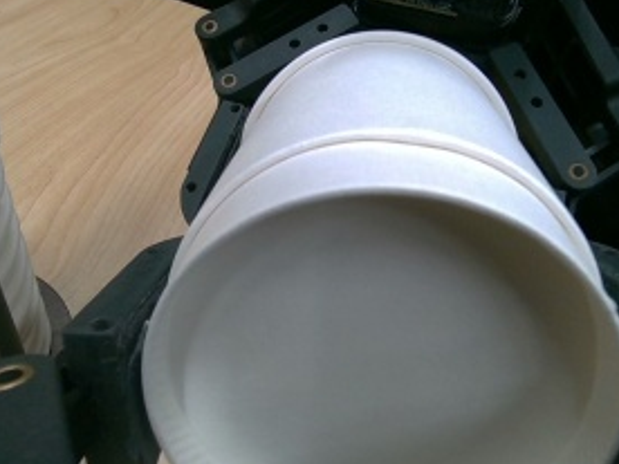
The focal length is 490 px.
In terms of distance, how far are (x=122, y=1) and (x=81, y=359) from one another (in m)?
0.480

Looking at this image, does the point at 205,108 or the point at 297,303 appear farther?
the point at 205,108

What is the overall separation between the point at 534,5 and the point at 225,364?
0.434 ft

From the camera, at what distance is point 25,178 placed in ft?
0.908

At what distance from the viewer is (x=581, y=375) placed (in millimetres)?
69

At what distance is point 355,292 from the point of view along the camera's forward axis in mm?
67

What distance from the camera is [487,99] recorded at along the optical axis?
97mm

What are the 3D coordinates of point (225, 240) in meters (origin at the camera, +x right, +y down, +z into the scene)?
(-0.011, 0.001, 0.062)

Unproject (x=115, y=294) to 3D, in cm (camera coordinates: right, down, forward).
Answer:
(-3.1, 1.0, 7.8)

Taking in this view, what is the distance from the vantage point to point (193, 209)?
0.417ft

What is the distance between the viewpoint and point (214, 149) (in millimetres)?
137

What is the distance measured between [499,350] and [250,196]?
0.138 feet

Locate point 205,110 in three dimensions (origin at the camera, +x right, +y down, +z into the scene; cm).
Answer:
(-7.8, -9.0, 36.5)

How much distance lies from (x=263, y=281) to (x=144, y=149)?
0.277m

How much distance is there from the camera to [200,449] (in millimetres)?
76

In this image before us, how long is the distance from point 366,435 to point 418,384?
0.040 feet

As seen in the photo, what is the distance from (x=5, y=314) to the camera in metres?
0.141

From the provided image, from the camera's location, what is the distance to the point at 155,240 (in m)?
0.267

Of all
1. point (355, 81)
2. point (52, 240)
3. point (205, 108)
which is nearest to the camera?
point (355, 81)

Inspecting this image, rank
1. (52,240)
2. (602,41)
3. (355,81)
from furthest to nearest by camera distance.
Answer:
(52,240) > (602,41) > (355,81)

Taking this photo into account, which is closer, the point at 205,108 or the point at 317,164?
the point at 317,164

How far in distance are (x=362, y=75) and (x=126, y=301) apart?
0.179 feet

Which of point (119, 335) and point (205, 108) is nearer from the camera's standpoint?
point (119, 335)
